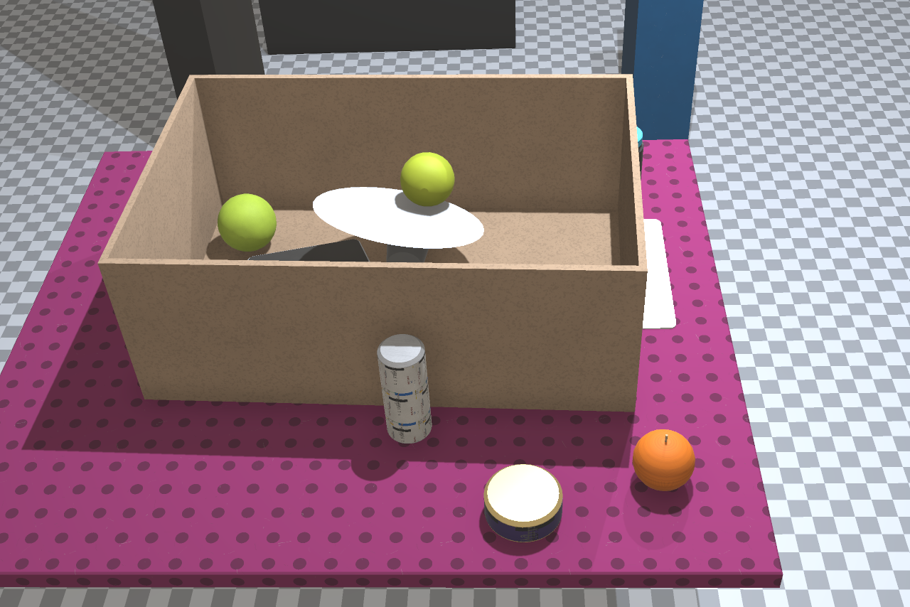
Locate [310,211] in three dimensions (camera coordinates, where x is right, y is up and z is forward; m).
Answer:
(-0.213, 0.136, 1.637)

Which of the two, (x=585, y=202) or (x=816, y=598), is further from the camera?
(x=816, y=598)

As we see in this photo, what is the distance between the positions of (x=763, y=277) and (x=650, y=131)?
1.701 ft

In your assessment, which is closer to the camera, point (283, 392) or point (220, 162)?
point (283, 392)

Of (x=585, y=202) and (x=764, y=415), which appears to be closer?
(x=585, y=202)

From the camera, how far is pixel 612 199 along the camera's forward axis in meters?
1.594

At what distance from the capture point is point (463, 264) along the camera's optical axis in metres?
1.194

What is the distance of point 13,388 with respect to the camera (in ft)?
4.584

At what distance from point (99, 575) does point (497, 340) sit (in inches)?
19.67

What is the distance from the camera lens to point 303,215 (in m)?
1.631

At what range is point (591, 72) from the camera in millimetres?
3129

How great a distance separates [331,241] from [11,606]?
0.912 m

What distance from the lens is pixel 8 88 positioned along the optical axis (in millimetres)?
3219

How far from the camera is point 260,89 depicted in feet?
4.976

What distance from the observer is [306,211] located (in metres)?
1.637

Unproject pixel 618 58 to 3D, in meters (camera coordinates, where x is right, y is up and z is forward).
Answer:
(0.467, 0.701, 3.179)

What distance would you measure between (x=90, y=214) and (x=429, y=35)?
69.22 inches
